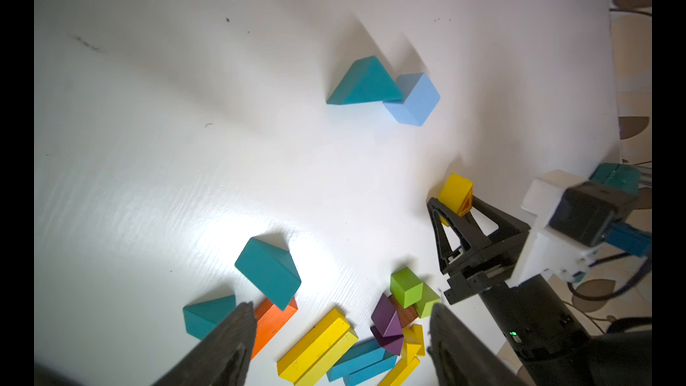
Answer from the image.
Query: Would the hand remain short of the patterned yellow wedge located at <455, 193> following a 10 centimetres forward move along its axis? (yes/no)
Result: yes
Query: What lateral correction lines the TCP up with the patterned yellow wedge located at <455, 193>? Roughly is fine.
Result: The sideways correction needed to align the end effector with the patterned yellow wedge located at <455, 193> is 13 centimetres to the right.
